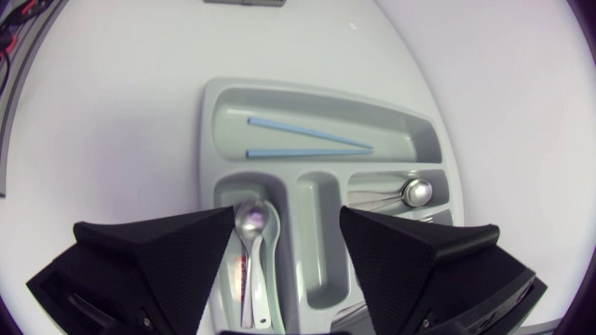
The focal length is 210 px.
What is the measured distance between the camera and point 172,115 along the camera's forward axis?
0.182 meters

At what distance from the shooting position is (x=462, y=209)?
1.335ft

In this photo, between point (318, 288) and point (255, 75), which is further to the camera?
point (255, 75)

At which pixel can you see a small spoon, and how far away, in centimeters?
[249, 228], 17.2 centimeters

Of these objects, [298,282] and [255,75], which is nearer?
[298,282]

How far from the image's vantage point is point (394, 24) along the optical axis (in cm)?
56.1

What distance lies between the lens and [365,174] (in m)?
0.208

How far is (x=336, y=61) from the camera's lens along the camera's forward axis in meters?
0.318

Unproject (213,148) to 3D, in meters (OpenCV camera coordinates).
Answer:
(-0.059, -0.007, 0.159)

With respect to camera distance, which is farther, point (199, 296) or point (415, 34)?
point (415, 34)

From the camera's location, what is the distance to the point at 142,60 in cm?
17.9

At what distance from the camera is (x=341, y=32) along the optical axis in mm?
364

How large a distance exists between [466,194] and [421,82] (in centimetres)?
34.4

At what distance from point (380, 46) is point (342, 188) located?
41.8 centimetres

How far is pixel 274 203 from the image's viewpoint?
0.586 ft

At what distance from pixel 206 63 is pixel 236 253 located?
20.4cm

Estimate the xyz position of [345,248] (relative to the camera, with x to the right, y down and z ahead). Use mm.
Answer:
(49, 82, 171)

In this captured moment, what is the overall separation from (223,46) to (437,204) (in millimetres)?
380
